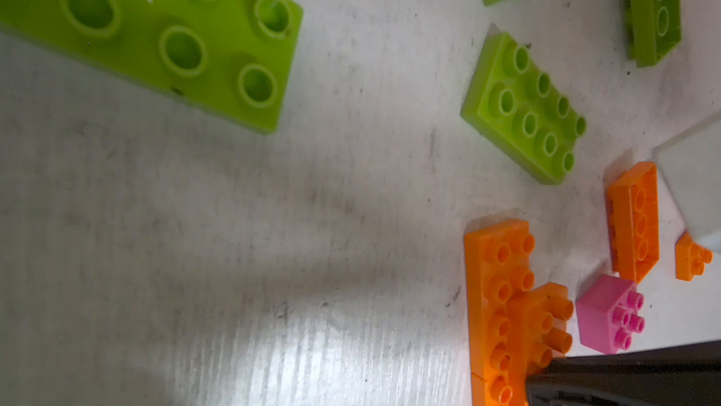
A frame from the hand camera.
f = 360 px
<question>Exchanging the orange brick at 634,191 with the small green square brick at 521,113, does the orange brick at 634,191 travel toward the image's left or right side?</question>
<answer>left</answer>
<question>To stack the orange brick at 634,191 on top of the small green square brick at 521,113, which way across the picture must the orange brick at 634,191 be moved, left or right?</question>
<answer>left</answer>
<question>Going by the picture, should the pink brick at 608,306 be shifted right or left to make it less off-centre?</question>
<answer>left</answer>
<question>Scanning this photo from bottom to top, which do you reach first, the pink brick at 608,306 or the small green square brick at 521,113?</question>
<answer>the pink brick</answer>
